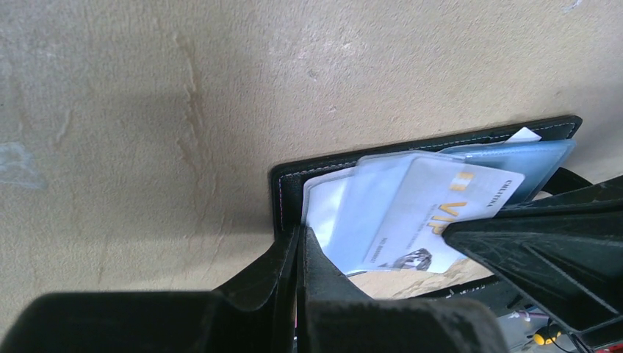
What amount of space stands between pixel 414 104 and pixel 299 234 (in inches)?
2.68

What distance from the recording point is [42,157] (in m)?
0.09

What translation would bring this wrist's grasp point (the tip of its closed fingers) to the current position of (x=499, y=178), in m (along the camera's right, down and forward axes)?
(0.096, -0.025, 0.001)

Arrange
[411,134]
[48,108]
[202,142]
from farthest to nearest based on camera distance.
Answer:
[411,134], [202,142], [48,108]

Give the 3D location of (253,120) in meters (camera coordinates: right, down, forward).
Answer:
(-0.020, -0.019, 0.102)

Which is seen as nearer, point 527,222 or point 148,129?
point 148,129

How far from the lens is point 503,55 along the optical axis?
117 mm

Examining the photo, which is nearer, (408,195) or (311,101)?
(311,101)

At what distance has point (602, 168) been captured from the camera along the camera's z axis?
0.22 m

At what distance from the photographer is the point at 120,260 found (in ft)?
0.42

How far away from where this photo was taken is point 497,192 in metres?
0.15

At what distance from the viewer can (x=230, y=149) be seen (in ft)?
0.35

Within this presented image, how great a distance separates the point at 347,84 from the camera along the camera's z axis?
10.4 cm

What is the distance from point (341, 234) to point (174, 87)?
101 mm

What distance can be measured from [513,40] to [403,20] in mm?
49

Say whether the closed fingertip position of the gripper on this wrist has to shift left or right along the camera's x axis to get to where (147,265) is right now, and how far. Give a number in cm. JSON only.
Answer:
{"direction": "left", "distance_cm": 6.5}

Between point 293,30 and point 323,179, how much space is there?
0.06 metres

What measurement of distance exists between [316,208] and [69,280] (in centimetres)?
10.5

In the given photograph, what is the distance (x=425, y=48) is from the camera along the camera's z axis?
104mm

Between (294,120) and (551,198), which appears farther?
(551,198)

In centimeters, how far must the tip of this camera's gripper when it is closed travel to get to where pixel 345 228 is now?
2.3

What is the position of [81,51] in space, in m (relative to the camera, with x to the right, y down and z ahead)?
(-0.056, -0.030, 0.074)

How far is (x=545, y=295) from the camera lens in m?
0.16

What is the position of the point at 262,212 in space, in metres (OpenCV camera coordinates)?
(-0.023, 0.014, 0.136)

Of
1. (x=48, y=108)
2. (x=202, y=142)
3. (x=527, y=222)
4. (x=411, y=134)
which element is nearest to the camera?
(x=48, y=108)

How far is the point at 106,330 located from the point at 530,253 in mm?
180

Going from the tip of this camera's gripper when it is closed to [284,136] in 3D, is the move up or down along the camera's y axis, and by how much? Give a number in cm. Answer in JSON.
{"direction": "up", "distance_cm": 3.9}
